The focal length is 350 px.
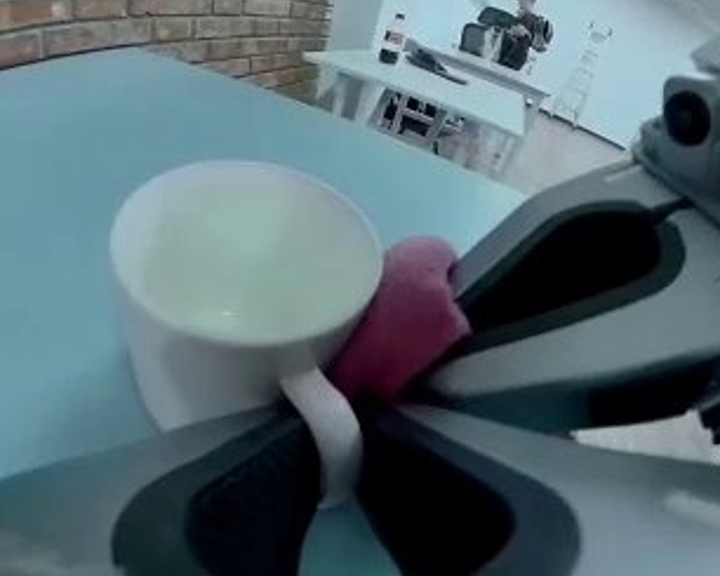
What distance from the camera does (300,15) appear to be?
2.980 ft

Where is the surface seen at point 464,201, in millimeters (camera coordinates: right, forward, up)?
(113, 368, 91)

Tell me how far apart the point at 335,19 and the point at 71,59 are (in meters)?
0.989

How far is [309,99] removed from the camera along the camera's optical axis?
1246 millimetres

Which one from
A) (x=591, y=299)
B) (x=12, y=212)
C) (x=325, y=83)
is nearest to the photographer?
(x=591, y=299)

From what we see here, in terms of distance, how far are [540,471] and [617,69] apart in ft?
18.697

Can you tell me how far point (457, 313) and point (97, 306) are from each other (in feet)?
0.595

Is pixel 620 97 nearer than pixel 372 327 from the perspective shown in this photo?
No

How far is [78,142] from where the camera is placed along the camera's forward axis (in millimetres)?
254

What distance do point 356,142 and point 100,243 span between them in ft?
1.012

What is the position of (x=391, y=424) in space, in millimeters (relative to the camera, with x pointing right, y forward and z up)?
(9, 99, -38)

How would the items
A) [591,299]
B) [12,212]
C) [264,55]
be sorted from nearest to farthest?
[591,299] < [12,212] < [264,55]

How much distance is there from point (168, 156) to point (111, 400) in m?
0.230

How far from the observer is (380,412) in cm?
10.4

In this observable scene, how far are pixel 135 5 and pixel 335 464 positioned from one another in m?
0.785

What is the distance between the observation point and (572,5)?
132.92 inches

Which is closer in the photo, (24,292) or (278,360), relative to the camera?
(278,360)

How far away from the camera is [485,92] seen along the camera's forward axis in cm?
99.0

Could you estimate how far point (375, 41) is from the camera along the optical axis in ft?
3.553

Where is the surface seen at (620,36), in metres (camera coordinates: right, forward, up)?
(3.513, 3.388, 3.071)

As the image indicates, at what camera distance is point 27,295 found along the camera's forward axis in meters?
0.152

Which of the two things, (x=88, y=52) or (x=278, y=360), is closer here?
(x=278, y=360)

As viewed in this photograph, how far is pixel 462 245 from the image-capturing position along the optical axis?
0.306m
